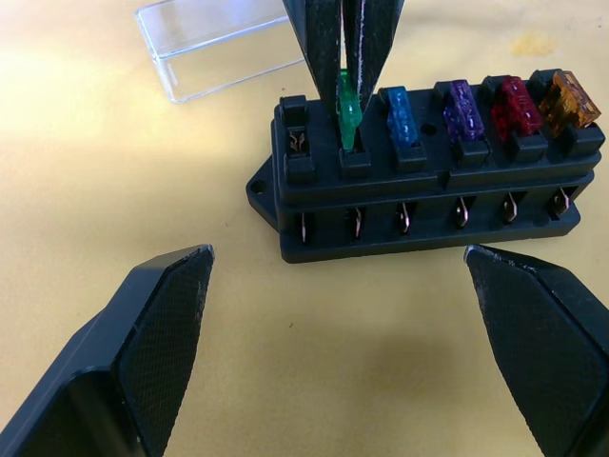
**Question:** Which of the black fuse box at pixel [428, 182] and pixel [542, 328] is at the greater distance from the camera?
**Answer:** black fuse box at pixel [428, 182]

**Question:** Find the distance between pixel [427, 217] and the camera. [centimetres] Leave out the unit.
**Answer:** 12.2

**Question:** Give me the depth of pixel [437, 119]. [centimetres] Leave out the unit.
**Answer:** 11.9

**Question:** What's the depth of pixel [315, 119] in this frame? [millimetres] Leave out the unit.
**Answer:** 115

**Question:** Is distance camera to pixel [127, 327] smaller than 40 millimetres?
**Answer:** no

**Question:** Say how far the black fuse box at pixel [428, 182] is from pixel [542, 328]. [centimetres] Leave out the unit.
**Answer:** 5.2

